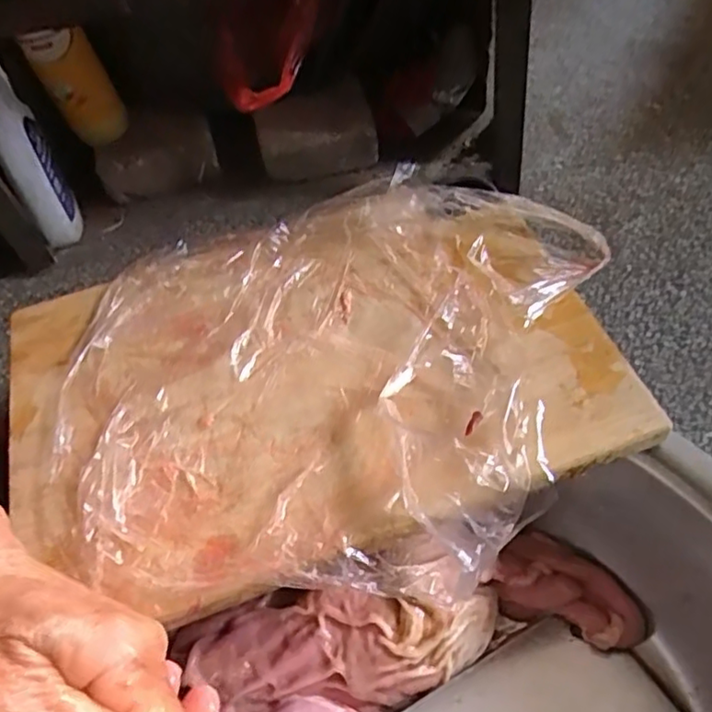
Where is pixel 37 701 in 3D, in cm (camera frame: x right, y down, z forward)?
(-9.7, 10.5, 19.1)

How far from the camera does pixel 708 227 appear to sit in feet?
1.939

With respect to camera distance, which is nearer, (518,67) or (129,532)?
(129,532)

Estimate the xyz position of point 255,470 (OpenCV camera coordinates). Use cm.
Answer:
(-5.2, 5.9, 32.3)

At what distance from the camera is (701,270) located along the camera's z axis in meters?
0.552

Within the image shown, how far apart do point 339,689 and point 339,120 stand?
1.790 ft

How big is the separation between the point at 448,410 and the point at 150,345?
0.185m

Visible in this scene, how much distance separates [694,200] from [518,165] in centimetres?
18.4

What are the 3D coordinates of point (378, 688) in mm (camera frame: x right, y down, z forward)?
(13, 188, 346)

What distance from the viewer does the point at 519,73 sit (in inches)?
25.53

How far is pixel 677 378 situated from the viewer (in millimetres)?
486

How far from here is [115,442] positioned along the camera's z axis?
13.21 inches

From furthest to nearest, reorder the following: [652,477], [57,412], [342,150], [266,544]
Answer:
[342,150] → [57,412] → [652,477] → [266,544]

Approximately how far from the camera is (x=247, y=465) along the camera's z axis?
32.5 cm

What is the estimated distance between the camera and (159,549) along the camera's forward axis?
0.302m

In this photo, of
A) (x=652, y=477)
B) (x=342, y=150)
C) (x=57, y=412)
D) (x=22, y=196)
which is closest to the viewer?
(x=652, y=477)

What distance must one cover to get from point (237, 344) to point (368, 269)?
96 mm

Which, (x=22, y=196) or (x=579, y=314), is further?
(x=22, y=196)

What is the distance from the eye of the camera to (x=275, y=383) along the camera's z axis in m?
0.352

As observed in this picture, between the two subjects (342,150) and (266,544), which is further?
(342,150)

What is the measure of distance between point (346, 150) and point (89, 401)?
415 millimetres

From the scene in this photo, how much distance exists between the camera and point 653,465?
32.5 cm

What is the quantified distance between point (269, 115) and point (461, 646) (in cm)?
54.2
